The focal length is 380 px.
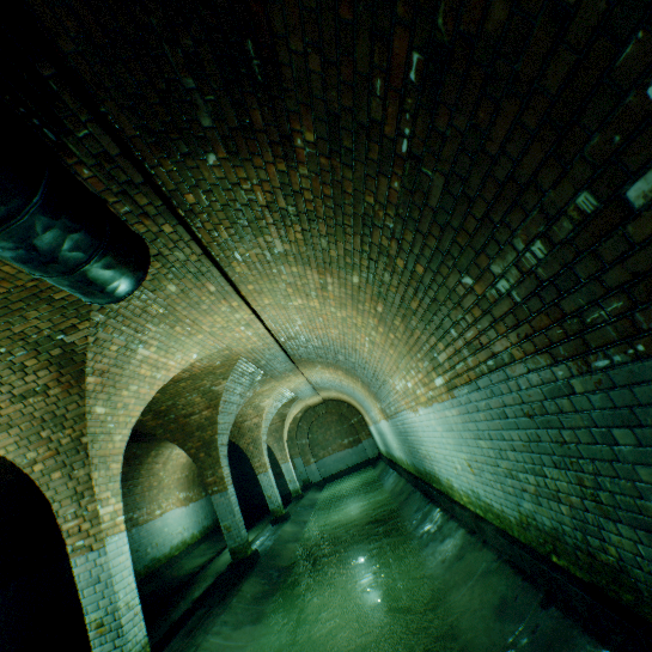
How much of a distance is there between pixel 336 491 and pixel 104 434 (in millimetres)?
16772

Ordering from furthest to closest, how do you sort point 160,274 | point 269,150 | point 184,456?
point 184,456, point 160,274, point 269,150

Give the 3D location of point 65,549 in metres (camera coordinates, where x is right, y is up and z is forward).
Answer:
(-7.10, -6.09, 10.02)

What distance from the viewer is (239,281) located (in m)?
5.32

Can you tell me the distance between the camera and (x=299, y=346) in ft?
30.9

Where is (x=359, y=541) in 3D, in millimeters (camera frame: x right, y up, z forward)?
(790, -5183, 9152)

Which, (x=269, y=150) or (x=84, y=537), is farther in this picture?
(x=84, y=537)

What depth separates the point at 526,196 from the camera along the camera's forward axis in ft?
5.62

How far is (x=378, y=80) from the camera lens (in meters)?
1.90

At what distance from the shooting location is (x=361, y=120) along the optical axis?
2201 mm

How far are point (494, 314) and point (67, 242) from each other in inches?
102

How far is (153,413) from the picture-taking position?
8.95 meters

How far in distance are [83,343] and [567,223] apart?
4.76 metres

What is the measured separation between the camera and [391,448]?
550 inches

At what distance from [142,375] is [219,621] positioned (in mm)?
4231

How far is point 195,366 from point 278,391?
643 centimetres

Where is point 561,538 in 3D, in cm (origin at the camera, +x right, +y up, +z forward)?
(183, -166, 303)

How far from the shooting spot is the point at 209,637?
563 centimetres

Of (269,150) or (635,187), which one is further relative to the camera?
(269,150)

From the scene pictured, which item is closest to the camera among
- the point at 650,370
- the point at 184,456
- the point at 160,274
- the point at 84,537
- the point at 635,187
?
the point at 635,187

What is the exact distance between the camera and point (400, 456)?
12338 millimetres

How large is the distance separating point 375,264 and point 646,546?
2726 mm

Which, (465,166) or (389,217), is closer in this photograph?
(465,166)
